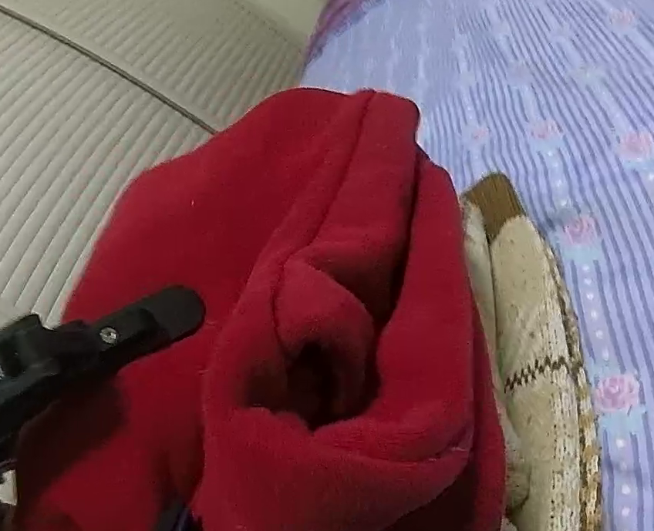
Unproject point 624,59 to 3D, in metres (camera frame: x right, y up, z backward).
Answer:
(0.190, 0.147, -0.244)

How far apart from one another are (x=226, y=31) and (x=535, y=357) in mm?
1918

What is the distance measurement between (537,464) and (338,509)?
0.301 ft

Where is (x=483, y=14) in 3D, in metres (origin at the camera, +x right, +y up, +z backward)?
(0.166, 0.275, -0.436)

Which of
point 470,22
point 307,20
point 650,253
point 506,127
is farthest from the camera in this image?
point 307,20

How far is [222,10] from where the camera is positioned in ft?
5.868

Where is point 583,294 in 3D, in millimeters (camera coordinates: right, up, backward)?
(117, -6, -196)

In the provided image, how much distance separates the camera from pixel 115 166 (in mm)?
1144

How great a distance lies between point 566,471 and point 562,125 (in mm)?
216

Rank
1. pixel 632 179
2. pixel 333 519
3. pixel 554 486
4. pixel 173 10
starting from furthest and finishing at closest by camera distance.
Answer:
pixel 173 10
pixel 632 179
pixel 554 486
pixel 333 519

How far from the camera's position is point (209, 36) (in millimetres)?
1657

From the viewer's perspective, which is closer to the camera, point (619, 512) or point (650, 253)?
point (619, 512)

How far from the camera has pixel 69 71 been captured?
116.6cm

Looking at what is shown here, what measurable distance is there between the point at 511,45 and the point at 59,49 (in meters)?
1.331

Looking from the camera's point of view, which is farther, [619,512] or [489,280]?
[489,280]

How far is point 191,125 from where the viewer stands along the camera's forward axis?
1.414 m

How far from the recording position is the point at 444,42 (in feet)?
1.532

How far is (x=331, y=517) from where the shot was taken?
67 mm

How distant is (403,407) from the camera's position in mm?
79

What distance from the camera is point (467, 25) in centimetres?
44.9

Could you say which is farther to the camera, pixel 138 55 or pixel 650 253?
pixel 138 55

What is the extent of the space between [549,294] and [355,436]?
0.122 m
